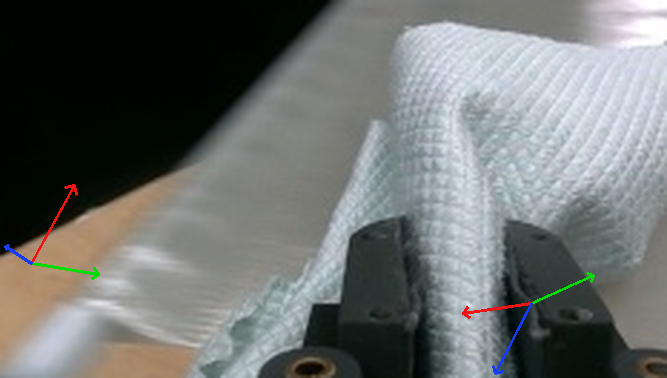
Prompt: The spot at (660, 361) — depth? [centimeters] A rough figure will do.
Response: approximately 7 centimeters

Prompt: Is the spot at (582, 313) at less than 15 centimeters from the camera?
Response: yes

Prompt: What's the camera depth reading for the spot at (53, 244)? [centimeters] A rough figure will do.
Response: approximately 46 centimeters

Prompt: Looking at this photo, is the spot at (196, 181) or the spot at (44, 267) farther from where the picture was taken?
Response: the spot at (196, 181)

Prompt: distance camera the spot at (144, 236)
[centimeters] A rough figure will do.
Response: approximately 46 centimeters

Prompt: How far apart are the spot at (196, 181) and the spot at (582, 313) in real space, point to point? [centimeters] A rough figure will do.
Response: approximately 46 centimeters

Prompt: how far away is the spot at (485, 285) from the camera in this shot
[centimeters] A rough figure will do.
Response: approximately 8 centimeters

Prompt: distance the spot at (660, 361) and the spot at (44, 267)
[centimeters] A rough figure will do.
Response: approximately 44 centimeters

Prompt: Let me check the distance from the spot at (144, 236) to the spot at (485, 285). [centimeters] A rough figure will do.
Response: approximately 40 centimeters

